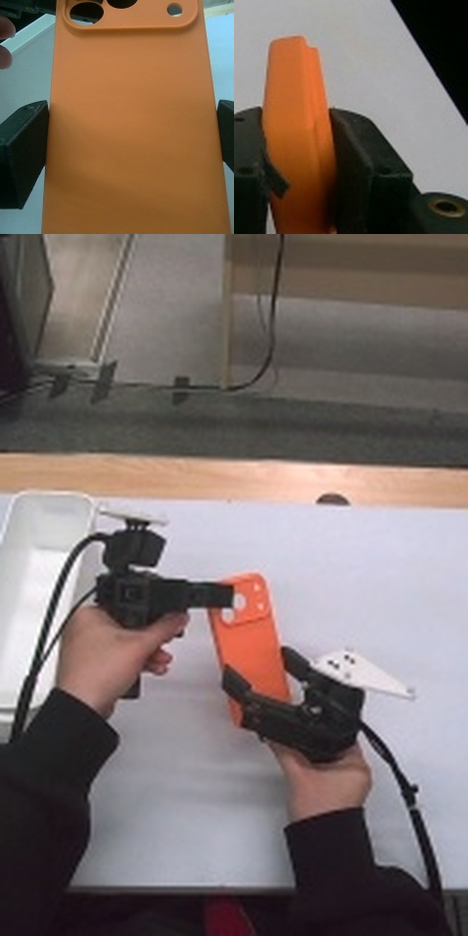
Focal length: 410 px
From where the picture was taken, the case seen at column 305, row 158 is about 0.093 m away.
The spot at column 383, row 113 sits 0.391 m from the camera.
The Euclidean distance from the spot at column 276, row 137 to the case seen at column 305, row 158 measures 0.008 m.
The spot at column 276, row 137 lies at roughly 0.094 m from the camera.
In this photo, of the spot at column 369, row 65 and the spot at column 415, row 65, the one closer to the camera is the spot at column 369, row 65.
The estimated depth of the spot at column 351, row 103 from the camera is 0.360 m.
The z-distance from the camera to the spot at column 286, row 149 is 0.093 m.
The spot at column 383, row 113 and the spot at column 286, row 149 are 0.300 m apart.
